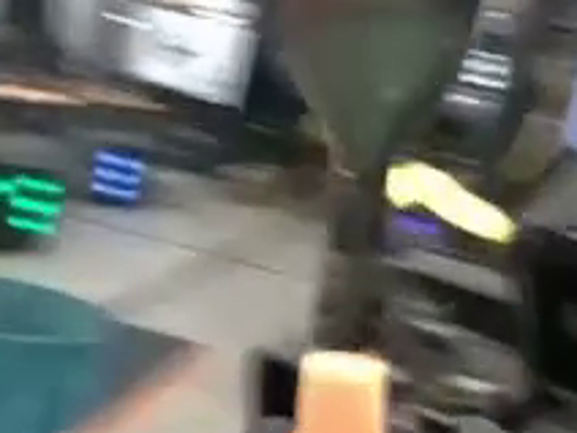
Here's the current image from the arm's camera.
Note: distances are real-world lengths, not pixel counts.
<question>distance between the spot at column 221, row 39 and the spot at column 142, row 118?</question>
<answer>687mm</answer>
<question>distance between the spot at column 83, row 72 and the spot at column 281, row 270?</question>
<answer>1667mm</answer>
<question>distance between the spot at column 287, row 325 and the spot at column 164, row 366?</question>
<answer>1012mm</answer>
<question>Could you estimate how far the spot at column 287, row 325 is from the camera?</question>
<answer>4094mm</answer>
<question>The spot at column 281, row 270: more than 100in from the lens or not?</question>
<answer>yes</answer>
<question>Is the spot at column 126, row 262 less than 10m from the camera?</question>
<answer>yes</answer>
